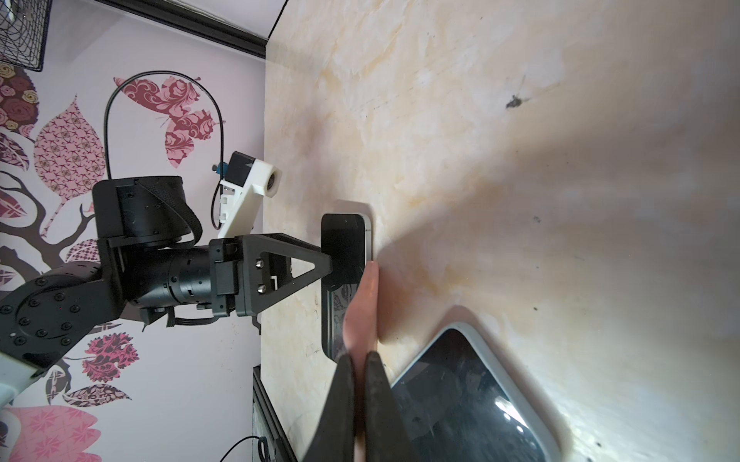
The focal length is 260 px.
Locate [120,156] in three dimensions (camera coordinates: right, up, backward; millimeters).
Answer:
(-464, 115, -504)

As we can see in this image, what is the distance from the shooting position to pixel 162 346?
0.547m

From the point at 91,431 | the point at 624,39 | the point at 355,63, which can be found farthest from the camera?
the point at 91,431

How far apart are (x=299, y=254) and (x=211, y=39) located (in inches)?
23.17

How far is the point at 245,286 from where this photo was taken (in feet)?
0.740

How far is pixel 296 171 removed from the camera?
1.339ft

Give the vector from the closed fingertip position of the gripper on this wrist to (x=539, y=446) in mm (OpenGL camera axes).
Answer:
(82, -46, -23)

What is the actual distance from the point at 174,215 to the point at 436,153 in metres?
0.258

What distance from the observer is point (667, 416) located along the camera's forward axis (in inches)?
3.71

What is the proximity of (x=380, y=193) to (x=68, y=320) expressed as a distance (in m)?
0.280

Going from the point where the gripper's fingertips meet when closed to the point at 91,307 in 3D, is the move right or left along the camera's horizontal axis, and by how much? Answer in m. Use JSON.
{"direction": "left", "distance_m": 0.228}

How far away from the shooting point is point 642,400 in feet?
0.326

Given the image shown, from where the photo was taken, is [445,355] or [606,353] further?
[445,355]

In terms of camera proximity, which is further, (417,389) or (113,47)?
(113,47)

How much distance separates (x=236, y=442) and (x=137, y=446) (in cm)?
19.6

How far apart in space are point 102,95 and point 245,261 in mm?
531

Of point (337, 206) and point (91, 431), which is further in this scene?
point (91, 431)

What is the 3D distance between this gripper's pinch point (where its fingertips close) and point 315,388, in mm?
303

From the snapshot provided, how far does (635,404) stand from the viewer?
0.331ft

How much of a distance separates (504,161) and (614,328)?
85 millimetres

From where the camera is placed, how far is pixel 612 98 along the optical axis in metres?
0.107

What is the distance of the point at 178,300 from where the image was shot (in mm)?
246

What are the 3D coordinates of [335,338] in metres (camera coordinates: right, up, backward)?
(-0.025, -0.115, -0.267)

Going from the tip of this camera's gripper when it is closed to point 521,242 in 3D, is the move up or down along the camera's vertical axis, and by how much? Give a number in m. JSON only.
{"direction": "up", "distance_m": 0.039}

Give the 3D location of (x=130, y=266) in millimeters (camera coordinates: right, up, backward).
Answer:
(-220, -43, -249)

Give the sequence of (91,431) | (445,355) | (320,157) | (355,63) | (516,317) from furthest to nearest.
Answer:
(91,431) → (320,157) → (355,63) → (445,355) → (516,317)

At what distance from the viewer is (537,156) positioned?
0.129m
